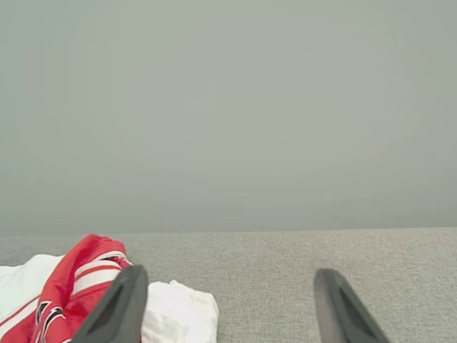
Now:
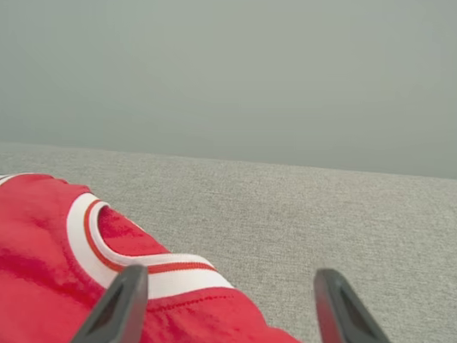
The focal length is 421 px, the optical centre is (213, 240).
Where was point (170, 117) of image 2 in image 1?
[229, 200]
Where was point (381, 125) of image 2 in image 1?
[408, 188]
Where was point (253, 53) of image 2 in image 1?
[294, 144]
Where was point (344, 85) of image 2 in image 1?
[372, 160]
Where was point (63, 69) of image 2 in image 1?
[141, 172]
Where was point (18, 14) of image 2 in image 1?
[106, 135]
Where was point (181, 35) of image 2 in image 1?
[235, 137]
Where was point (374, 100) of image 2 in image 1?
[399, 169]
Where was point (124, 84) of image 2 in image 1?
[191, 179]
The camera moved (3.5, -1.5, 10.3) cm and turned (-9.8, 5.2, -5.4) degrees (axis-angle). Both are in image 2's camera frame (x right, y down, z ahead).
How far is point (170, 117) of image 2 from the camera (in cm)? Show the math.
Same point in image 1: (229, 200)
Lens distortion: small
Without the rotation = (229, 200) rotated by (9.8, -5.2, 5.4) degrees = (198, 125)
Shift in x = 198 - 170 = 28 px
Pixels from centre = 198 - 213 = -15 px
Depth = (focal length * move right - pixels from centre * move ahead) / shift = (421 * 3.5 - (-15) * 10.3) / 28 = (1473.5 - (-154.5)) / 28 = 1628 / 28 = 58.1 cm
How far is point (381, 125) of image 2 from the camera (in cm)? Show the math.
Same point in image 1: (408, 188)
Lens distortion: small
Without the rotation = (408, 188) rotated by (9.8, -5.2, 5.4) degrees = (376, 133)
Shift in y = 133 - 125 = 8 px, too small to triangulate
Depth ~ 52.1 cm
